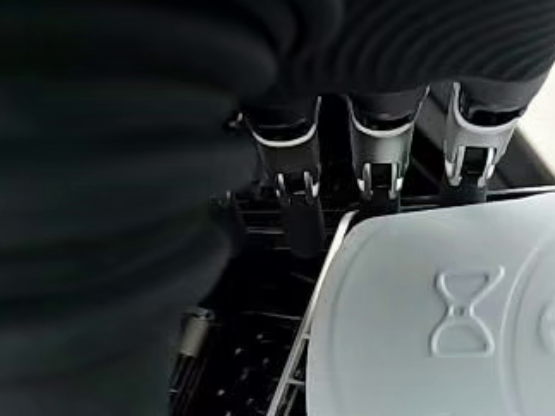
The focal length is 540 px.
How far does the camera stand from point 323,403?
0.09 metres

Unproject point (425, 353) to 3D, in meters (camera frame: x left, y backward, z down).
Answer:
(-0.023, -0.081, 0.023)

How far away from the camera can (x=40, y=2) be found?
4.8 centimetres

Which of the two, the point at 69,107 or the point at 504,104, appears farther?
the point at 504,104

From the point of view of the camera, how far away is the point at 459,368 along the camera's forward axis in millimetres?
77

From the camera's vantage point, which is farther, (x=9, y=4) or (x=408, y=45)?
(x=408, y=45)

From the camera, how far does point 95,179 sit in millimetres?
56

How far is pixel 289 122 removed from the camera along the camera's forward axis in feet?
0.43

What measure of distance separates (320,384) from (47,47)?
0.215 ft

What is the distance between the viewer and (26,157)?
2.06 inches

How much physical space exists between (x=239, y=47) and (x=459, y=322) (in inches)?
1.97

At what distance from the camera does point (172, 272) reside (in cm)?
6.5

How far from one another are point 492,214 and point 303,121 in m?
0.06

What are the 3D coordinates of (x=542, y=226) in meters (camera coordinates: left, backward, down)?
(-0.041, -0.081, 0.003)

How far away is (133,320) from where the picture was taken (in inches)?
2.48

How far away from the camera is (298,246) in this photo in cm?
17.6

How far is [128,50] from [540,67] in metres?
0.07

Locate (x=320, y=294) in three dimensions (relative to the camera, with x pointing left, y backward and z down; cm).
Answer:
(-0.8, -9.7, 1.6)

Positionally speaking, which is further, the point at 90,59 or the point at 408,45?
the point at 408,45

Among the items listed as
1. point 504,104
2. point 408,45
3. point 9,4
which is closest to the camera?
point 9,4

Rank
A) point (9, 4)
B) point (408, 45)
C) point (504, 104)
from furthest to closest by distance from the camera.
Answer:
point (504, 104)
point (408, 45)
point (9, 4)

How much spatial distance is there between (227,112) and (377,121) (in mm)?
73
